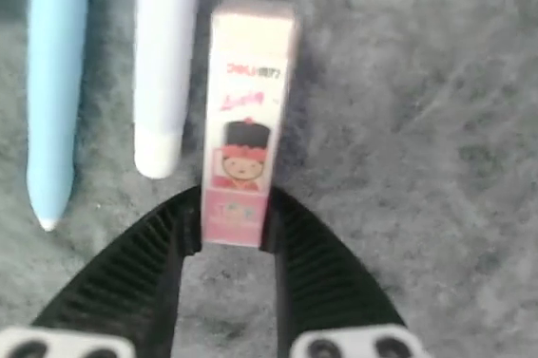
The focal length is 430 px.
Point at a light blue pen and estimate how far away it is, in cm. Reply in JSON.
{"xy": [57, 49], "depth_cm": 9.3}
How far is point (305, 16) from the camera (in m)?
0.094
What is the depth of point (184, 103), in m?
0.100
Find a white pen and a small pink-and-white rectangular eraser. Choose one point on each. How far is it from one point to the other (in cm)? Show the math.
White pen: at (166, 21), depth ≈ 8.4 cm
Small pink-and-white rectangular eraser: at (247, 96), depth ≈ 8.9 cm
Gap in the image plane ≈ 2.1 cm
Depth gap = 8.9 − 8.4 = 0.5 cm
Distance = √(gap in the image plane² + depth gap²) = √(2.1² + 0.5²) = 2.2 cm
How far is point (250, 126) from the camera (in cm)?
9.3
